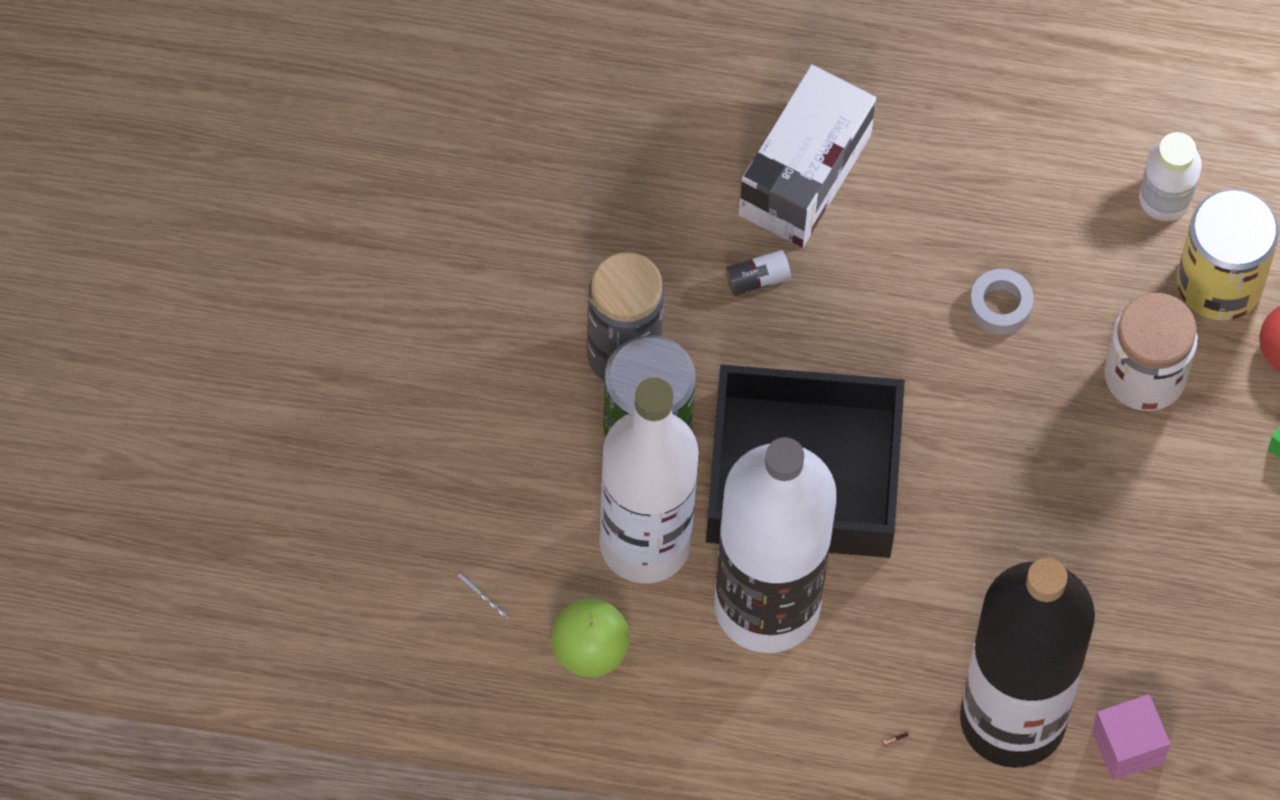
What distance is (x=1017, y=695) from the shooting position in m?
4.368

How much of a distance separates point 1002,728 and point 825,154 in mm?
531

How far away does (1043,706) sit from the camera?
4389 millimetres

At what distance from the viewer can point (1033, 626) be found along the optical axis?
4.280 meters

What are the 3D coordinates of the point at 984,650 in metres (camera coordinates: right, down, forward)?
(0.270, 0.196, 4.345)

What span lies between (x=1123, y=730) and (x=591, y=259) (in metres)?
0.615

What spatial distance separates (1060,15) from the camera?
15.727 ft

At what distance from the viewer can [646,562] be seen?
4.531 metres

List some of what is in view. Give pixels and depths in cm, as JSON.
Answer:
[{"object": "battery", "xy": [758, 273], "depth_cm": 466.1}]

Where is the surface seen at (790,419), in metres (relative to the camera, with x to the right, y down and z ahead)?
(0.126, 0.016, 4.632)

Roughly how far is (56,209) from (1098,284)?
0.884 m

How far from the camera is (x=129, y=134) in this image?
4728mm

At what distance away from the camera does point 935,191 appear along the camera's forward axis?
4.723 meters

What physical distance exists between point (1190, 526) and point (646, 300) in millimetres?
496

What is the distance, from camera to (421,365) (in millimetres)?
4648

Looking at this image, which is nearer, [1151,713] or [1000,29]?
[1151,713]
